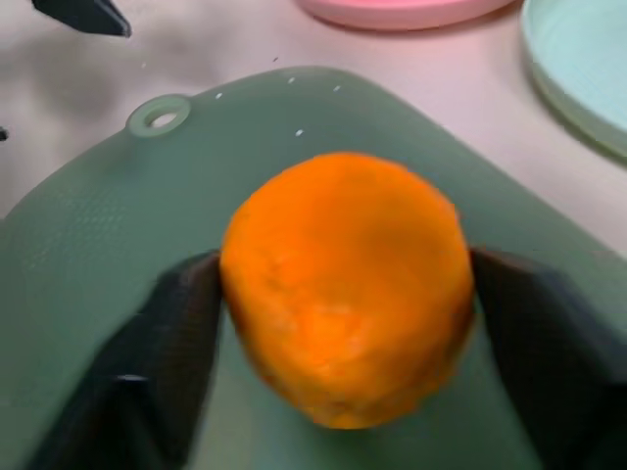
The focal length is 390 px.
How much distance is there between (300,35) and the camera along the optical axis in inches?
9.62

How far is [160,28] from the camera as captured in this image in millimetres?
276

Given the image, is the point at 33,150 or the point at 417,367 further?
the point at 33,150

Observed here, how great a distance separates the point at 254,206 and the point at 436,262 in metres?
0.043

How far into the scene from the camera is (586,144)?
16.5cm

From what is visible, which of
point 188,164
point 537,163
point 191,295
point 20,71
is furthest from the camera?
point 20,71

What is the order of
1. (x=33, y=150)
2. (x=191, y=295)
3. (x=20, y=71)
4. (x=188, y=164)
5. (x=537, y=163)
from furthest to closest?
(x=20, y=71) > (x=33, y=150) > (x=188, y=164) > (x=537, y=163) > (x=191, y=295)

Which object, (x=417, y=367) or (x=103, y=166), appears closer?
(x=417, y=367)

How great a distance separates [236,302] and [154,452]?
0.032 metres

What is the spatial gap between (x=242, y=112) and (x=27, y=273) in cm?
12.6

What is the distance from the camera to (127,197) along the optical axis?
0.183 metres

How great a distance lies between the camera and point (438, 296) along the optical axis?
0.076 m

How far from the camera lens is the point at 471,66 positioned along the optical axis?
0.661ft

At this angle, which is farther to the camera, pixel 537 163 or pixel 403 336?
pixel 537 163

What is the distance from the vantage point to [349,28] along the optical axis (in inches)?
9.39

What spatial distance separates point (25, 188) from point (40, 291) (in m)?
0.072

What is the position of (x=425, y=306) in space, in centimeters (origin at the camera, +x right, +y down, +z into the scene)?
(2.3, 1.4, 7.5)

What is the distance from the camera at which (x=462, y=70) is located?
201 mm

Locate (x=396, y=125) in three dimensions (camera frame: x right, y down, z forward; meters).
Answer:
(0.042, -0.052, 0.183)

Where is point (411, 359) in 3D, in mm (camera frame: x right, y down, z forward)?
(20, 24, 74)

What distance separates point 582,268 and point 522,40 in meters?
0.138

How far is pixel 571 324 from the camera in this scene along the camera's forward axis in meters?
0.062

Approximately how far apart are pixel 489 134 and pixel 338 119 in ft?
0.230
